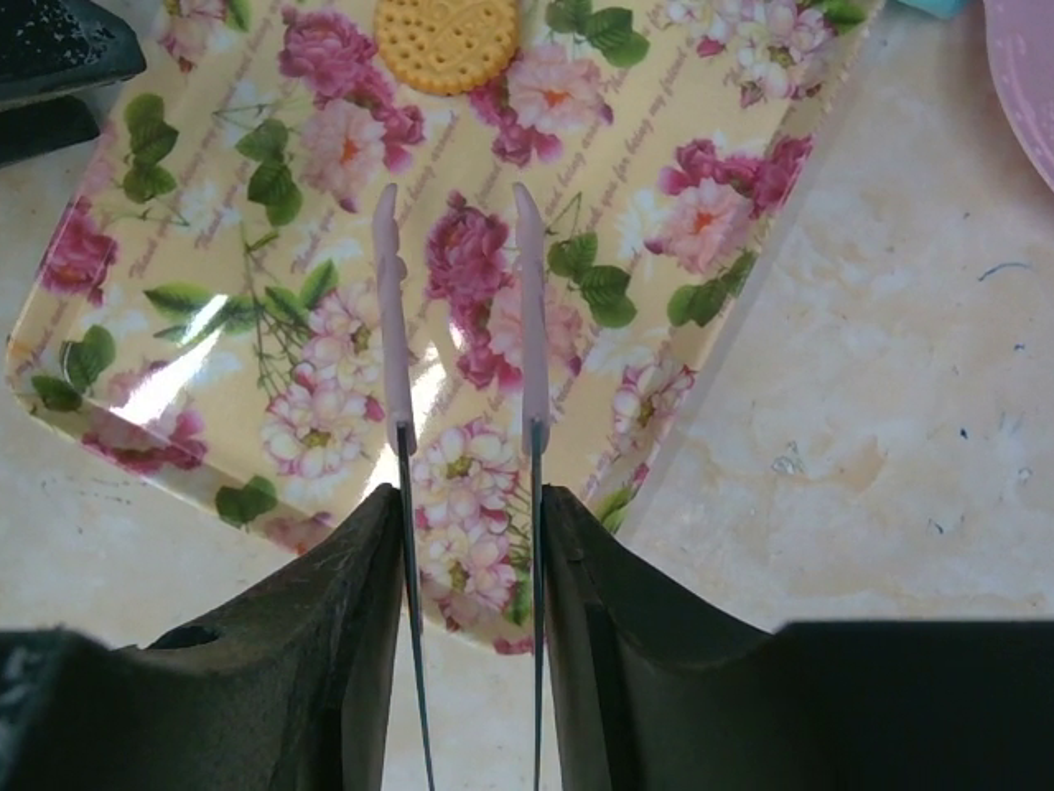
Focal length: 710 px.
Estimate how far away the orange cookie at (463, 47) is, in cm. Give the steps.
Real span ≈ 4.5 cm
Endpoints: (379, 47), (516, 47)
Span in the image = 516 − 379 = 137 px
Depth = focal length × real span ÷ span in the image = 710 × 4.5 ÷ 137 = 23.3 cm
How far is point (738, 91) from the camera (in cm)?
24.2
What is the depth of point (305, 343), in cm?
24.9
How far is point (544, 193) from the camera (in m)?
0.243
